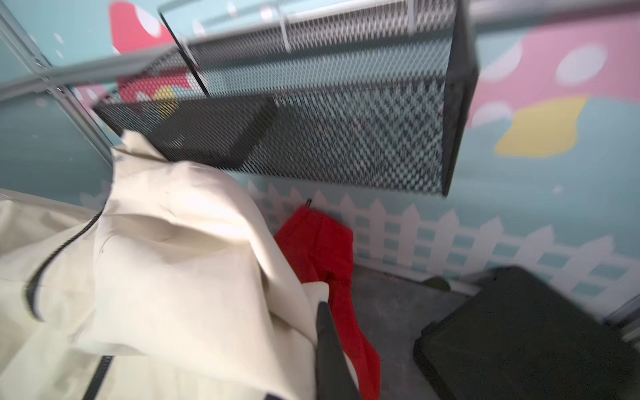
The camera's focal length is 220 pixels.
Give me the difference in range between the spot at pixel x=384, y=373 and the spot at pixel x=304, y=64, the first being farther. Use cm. The spot at pixel x=384, y=373 is farther by 5.9 cm.
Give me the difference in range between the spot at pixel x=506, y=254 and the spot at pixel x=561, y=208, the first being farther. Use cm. The spot at pixel x=506, y=254 is farther by 7.8 cm.
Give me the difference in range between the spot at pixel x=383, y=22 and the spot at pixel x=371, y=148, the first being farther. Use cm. The spot at pixel x=383, y=22 is farther by 6.6 cm.
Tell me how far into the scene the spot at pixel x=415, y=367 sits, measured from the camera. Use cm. Estimated at 35.7 cm.
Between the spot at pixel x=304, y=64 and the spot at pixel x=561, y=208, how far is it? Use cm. Close to 40.3 cm.
